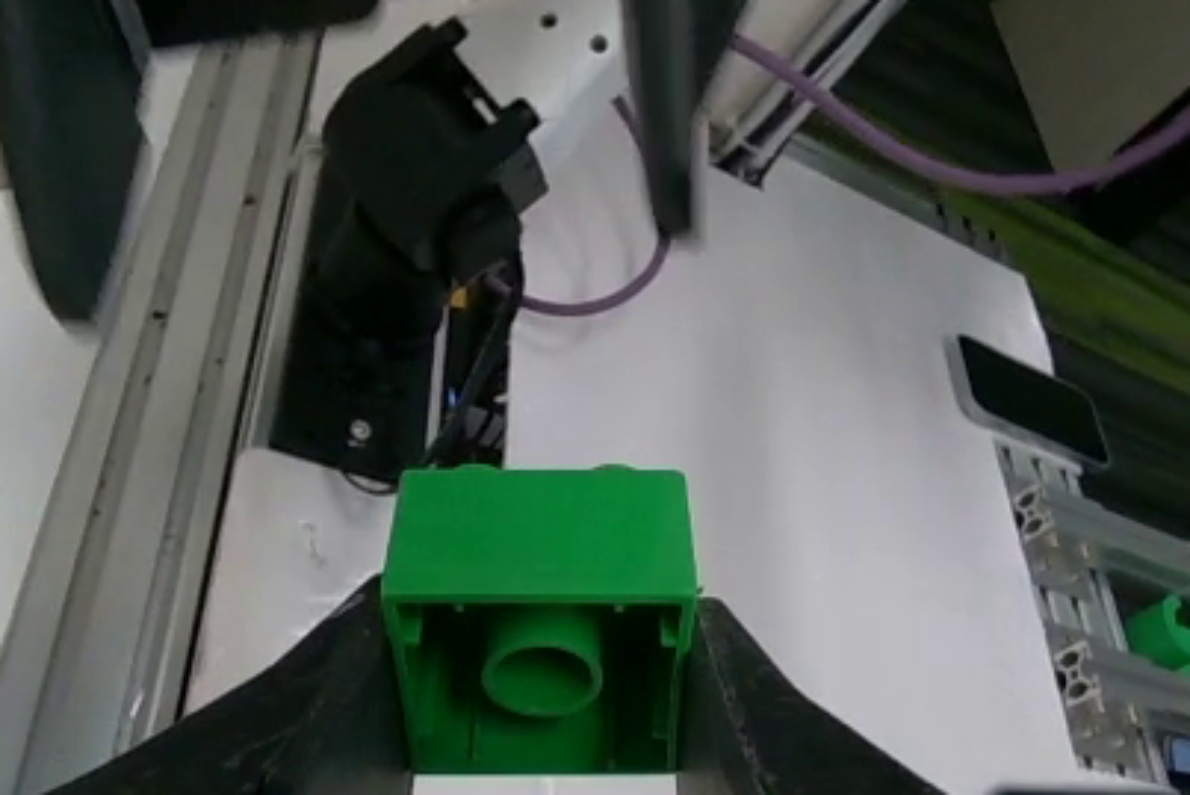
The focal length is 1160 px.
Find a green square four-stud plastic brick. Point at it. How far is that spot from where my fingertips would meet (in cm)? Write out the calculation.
Where the fingertips would meet: at (546, 616), depth: about 14.9 cm
Green square four-stud plastic brick: at (538, 586), depth: about 11.7 cm
Forward = object depth - fingertip depth = 11.7 - 14.9 = -3.2 cm
Right of the fingertips: about 0.1 cm
Down from the fingertips: about -0.7 cm
Total distance = sqrt(forward^2 + right^2 + down^2) = sqrt((-3.2)^2 + 0.1^2 + (-0.7)^2) = 3.3 cm
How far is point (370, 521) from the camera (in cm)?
51.1
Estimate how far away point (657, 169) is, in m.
0.147
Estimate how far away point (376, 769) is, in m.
0.113
